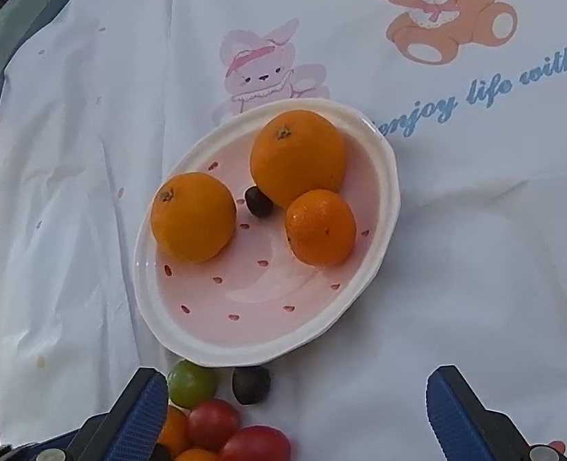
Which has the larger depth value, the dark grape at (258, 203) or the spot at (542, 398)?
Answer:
the dark grape at (258, 203)
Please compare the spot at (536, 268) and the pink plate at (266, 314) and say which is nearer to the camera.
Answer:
the spot at (536, 268)
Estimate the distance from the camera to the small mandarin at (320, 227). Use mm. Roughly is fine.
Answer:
230 millimetres
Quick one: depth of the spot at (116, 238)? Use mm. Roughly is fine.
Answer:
348 millimetres
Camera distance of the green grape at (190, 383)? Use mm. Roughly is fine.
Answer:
240 millimetres
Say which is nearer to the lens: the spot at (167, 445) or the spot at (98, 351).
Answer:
the spot at (167, 445)
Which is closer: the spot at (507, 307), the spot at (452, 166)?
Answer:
the spot at (507, 307)
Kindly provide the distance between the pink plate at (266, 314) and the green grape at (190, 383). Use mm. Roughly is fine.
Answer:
64 millimetres
